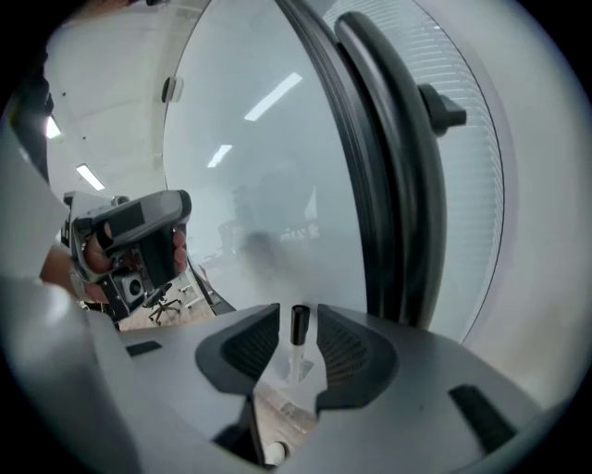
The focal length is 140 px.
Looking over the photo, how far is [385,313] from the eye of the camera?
7.5cm

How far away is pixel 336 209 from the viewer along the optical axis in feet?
0.267

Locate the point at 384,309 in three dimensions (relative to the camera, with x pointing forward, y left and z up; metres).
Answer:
(0.075, -0.054, -0.046)

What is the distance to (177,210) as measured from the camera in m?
0.092

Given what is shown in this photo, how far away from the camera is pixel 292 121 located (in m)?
0.079

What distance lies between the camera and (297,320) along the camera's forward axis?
0.116 metres

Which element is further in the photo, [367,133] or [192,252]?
[192,252]

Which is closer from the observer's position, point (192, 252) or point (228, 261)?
point (228, 261)

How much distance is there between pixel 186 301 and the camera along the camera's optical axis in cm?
204.7

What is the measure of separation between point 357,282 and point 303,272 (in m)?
0.047

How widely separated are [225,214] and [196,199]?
170 millimetres

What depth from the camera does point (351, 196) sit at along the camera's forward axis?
0.239ft

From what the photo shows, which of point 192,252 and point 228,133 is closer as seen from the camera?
point 228,133

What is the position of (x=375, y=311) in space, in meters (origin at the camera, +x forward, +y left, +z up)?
(0.080, -0.051, -0.049)

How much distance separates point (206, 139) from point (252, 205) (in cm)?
16.2

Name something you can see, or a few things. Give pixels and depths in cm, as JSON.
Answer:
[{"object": "marker", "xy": [298, 329], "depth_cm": 11.7}]

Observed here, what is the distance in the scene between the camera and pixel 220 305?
1.289 feet

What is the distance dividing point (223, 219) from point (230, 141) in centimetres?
11.4
